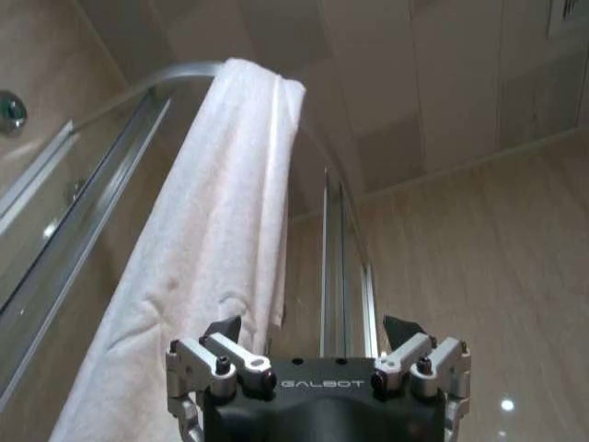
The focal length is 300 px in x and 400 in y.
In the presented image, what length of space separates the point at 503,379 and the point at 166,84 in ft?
4.041

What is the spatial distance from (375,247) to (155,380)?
3.766 feet

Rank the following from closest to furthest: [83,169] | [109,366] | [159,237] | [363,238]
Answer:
[109,366], [159,237], [83,169], [363,238]

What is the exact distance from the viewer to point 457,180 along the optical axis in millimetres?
1372

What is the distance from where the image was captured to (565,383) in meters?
0.871

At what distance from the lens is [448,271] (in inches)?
46.18

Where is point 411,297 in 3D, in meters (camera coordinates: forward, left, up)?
(1.171, -0.442, -0.207)

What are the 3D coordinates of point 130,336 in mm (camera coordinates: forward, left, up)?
(342, 192, -94)

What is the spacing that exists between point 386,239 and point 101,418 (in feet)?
4.020

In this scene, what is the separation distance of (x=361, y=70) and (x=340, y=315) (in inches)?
30.59

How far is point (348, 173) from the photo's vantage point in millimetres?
1462

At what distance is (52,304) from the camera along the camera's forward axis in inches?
19.79

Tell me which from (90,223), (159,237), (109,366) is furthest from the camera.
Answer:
(90,223)

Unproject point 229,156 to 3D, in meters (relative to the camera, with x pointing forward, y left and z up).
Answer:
(0.608, 0.138, 0.107)

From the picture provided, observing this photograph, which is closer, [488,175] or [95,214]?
[95,214]

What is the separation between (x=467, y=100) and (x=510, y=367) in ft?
2.544

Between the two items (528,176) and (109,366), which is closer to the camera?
(109,366)

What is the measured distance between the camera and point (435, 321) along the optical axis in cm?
109.0

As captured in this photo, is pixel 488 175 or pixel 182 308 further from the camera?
pixel 488 175

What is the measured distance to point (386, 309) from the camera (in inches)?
46.51

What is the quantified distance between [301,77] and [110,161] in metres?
0.774

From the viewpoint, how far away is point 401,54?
1154mm

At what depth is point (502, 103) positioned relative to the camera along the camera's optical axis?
4.022ft
